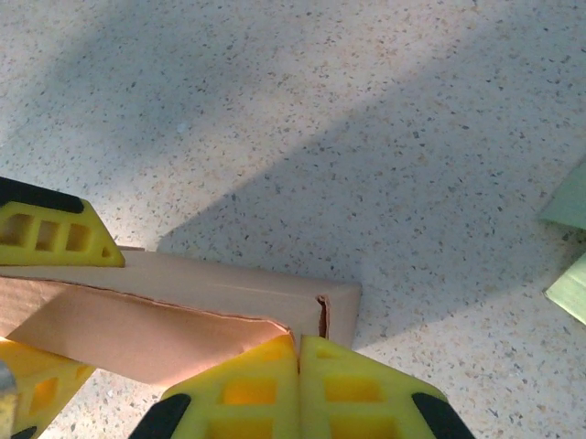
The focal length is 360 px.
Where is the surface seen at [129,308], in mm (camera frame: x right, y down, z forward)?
(-52, 27, 113)

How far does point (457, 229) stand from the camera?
0.20 metres

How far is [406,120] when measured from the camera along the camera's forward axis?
0.733 feet

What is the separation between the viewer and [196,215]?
0.25 metres

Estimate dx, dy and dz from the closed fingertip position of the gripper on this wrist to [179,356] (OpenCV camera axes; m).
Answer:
(-0.037, 0.007, 0.018)

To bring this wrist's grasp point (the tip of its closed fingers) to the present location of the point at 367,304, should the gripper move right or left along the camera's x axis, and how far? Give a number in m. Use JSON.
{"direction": "right", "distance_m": 0.041}

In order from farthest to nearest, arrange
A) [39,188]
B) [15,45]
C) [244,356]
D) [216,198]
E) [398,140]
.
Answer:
[15,45], [216,198], [398,140], [39,188], [244,356]

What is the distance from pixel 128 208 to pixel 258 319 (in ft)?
0.68

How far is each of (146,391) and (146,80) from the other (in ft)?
0.76

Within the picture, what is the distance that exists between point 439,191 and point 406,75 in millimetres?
80

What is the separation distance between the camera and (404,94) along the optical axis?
0.23 meters

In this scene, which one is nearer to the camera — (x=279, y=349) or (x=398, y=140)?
(x=279, y=349)

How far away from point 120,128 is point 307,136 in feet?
0.50

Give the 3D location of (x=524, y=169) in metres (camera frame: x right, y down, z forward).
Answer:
(0.130, -0.030, 0.200)

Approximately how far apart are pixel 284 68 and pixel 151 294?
0.643ft

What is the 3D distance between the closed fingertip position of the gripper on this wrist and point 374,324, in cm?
12.3

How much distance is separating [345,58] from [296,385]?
22.9cm

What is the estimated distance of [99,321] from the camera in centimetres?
12.0

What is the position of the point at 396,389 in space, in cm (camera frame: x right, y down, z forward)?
(1.8, 3.0, 6.4)

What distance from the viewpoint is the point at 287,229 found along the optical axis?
230mm

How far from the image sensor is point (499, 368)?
18.6cm

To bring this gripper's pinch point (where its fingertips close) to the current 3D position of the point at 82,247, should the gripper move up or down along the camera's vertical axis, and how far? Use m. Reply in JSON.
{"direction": "up", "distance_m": 0.025}

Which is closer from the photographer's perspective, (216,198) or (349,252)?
(349,252)

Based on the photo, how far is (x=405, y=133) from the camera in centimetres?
22.2

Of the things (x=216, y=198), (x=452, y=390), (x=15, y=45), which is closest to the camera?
(x=452, y=390)

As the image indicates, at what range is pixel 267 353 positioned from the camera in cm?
7.9

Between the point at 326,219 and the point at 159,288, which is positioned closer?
the point at 159,288
